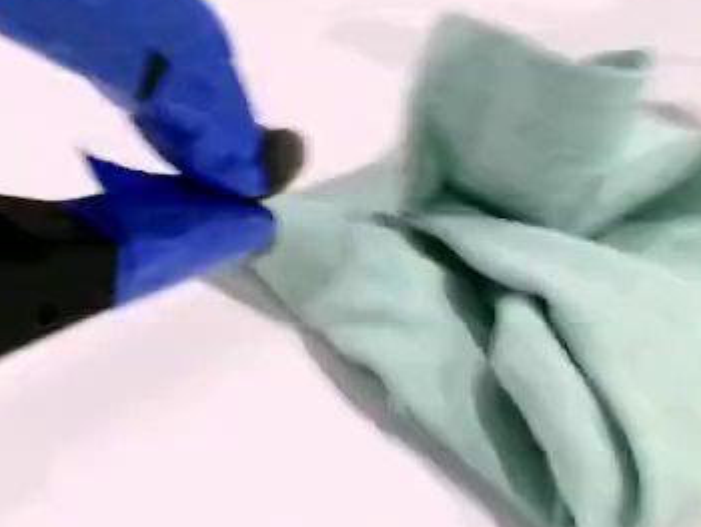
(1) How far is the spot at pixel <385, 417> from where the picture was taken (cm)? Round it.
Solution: around 17 cm
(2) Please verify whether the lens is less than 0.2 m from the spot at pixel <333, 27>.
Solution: nope
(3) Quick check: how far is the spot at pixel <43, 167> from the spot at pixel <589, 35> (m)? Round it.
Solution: around 0.22 m
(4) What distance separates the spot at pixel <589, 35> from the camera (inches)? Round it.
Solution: around 14 in
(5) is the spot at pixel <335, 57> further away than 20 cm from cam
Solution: yep
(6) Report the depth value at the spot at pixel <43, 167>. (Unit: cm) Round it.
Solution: around 25 cm
